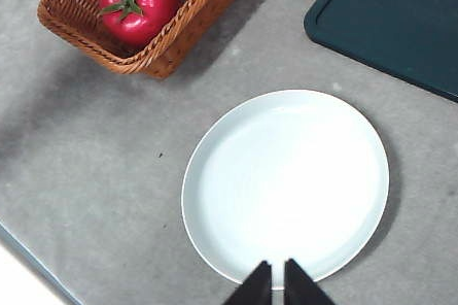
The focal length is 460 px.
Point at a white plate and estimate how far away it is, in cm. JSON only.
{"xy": [286, 179], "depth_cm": 41.8}
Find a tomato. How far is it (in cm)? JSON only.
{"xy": [138, 2], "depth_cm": 49.1}
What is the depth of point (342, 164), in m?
0.408
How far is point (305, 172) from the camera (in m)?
0.415
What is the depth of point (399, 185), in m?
0.391
